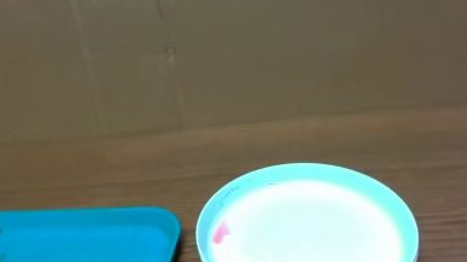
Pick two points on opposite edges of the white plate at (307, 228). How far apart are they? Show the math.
True size ≈ 17.6 cm
Opposite edges: (197, 242), (418, 242)
Size in the image = 418 − 197 = 221 px
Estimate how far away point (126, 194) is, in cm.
49.5
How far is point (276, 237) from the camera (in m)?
0.363
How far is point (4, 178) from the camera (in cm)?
61.0
